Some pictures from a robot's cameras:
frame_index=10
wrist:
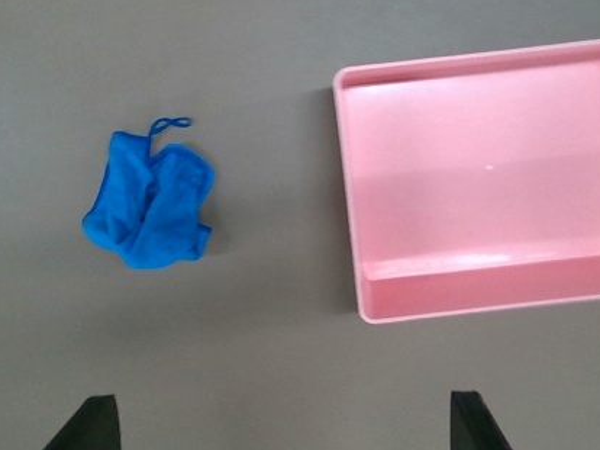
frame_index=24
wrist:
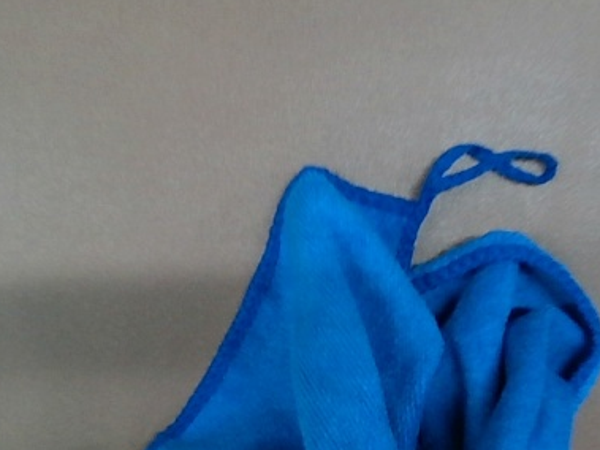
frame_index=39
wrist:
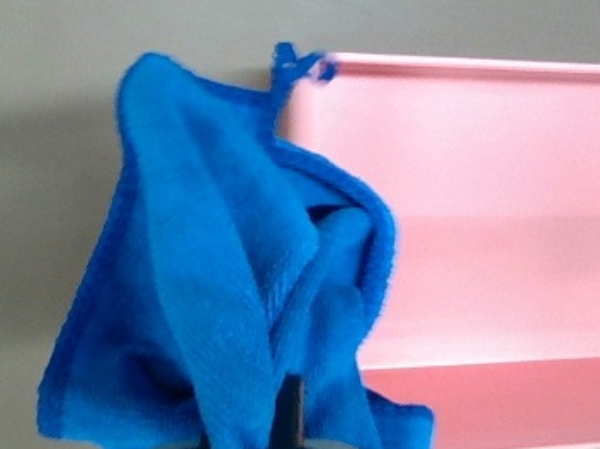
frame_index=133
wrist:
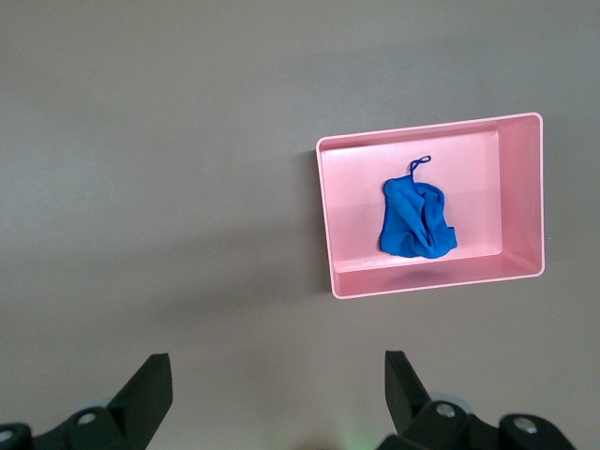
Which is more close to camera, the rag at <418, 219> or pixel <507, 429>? Pixel <507, 429>
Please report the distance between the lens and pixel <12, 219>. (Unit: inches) ~25.0 inches
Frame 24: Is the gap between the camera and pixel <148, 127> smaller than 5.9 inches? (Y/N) N
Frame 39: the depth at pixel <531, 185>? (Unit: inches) ~18.5 inches
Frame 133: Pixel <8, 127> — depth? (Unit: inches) ~23.9 inches
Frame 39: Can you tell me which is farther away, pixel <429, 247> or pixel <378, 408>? Pixel <429, 247>
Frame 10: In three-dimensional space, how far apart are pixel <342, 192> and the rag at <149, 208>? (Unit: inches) ~8.1 inches
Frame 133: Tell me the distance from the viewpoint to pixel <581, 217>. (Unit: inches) ~24.6 inches
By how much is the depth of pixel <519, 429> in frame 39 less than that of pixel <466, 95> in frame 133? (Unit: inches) 6.0 inches
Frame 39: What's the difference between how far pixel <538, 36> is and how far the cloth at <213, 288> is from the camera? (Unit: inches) ~12.0 inches
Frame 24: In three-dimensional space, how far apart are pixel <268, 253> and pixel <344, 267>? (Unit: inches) ~1.3 inches
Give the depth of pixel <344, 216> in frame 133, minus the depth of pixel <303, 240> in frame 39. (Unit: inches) 18.5 inches
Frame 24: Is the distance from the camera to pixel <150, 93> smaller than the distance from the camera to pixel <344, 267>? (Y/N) N
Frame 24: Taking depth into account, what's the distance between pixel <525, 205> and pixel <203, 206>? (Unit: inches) ~4.0 inches
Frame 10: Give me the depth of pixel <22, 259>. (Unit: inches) ~25.5 inches
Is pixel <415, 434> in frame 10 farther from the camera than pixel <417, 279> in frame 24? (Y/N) Y
